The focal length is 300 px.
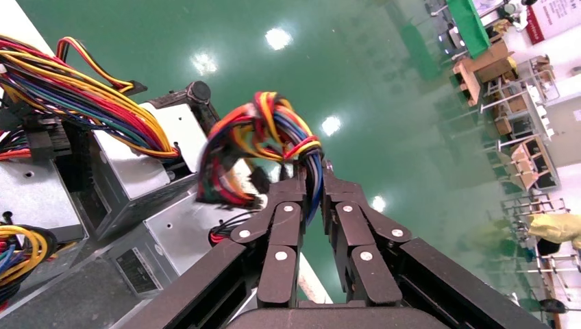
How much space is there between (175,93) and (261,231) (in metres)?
0.307

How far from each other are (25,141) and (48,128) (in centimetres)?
1.4

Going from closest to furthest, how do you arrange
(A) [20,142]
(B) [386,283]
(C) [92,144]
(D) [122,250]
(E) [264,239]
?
1. (B) [386,283]
2. (E) [264,239]
3. (A) [20,142]
4. (C) [92,144]
5. (D) [122,250]

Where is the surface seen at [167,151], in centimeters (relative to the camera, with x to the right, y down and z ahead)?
(-10.0, -1.3, 24.0)

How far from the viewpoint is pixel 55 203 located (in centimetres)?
17.5

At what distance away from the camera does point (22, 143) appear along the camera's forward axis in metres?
0.173

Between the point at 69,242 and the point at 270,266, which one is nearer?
the point at 270,266

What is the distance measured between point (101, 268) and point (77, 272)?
19 millimetres

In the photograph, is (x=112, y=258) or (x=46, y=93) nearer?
(x=46, y=93)

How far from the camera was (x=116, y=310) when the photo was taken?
0.298 m

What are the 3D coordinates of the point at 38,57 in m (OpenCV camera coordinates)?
(-0.150, -0.065, 0.174)

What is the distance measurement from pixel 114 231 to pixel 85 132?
0.121 m

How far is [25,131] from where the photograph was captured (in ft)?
0.564

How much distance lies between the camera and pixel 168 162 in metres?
0.257

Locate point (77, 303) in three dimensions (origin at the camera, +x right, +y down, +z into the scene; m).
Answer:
(-0.203, 0.129, 0.280)

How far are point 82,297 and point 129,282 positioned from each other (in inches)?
1.62

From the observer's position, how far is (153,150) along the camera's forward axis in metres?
0.229

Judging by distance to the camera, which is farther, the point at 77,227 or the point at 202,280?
the point at 77,227

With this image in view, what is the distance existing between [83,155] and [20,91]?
0.173 feet

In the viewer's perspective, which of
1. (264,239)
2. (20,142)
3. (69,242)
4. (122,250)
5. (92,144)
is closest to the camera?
(264,239)

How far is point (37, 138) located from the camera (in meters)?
0.171

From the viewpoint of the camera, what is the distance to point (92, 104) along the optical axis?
7.31 inches

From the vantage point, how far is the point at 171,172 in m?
0.260
